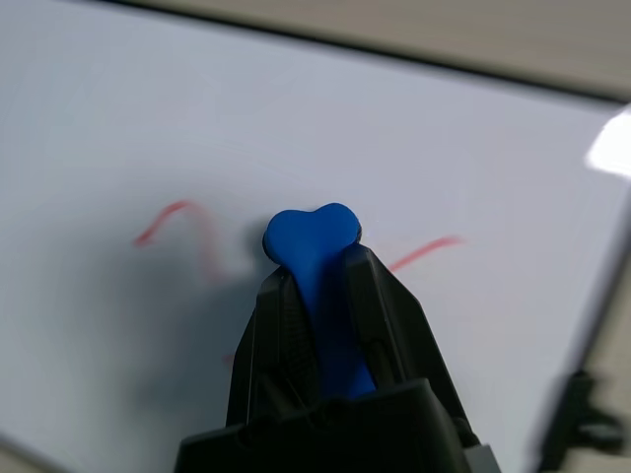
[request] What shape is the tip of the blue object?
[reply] It has two rounded lobes, like the end of a bone.
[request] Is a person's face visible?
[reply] No, there is no face in view.
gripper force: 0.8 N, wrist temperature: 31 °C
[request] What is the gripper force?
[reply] The gripper force is 0.8 N.
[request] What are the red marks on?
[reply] a white, board-like surface
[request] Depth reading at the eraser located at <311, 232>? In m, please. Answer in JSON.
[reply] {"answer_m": 0.126}
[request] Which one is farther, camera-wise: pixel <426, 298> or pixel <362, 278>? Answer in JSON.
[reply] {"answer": "pixel <426, 298>"}
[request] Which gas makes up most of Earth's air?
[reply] Nitrogen makes up most of Earth's air.
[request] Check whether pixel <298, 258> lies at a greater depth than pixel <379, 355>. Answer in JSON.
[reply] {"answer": true}
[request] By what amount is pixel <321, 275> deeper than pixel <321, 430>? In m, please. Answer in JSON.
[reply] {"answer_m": 0.055}
